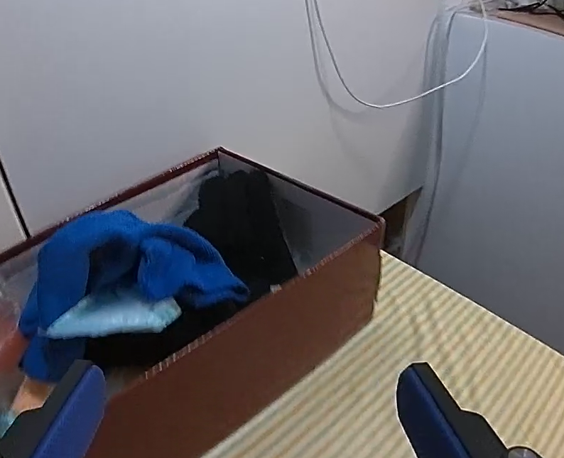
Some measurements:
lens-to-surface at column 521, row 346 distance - 12.5 inches.
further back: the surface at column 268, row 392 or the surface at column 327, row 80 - The surface at column 327, row 80.
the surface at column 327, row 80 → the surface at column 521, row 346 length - 13.6 inches.
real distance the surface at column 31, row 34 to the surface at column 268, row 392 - 12.0 inches.
